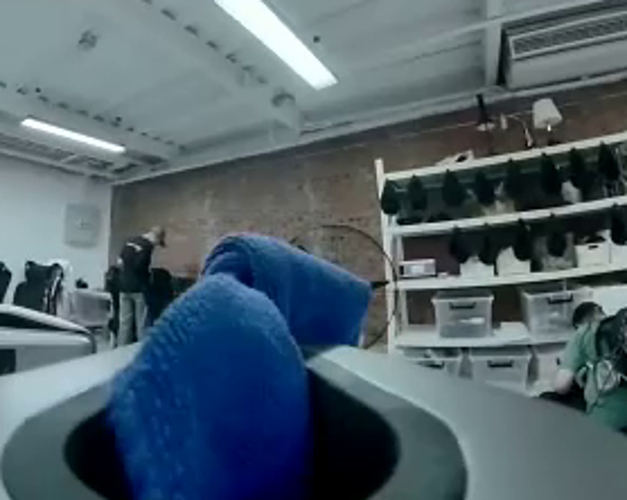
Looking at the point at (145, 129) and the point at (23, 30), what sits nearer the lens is the point at (23, 30).
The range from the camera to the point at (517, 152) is 8.0 feet.
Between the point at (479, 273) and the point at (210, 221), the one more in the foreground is the point at (479, 273).
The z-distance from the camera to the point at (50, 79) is 7.5 feet.
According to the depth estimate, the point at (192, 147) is 14.2 feet from the camera.
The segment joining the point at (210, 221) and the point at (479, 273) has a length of 10.1 feet.
